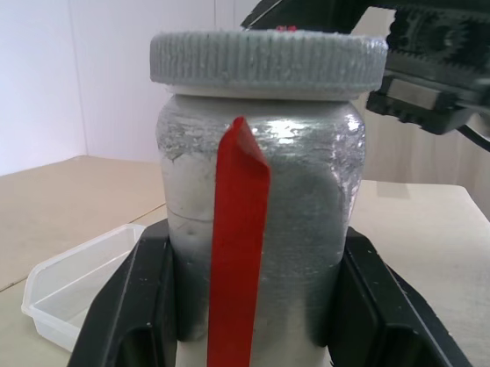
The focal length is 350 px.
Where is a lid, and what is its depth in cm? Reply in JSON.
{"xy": [268, 61], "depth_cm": 5.7}
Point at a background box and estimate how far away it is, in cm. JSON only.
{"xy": [82, 283], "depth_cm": 25.6}
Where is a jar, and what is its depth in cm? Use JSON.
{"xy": [259, 262], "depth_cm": 6.5}
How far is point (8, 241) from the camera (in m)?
0.366
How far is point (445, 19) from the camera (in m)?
0.104
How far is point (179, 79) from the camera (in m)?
0.062
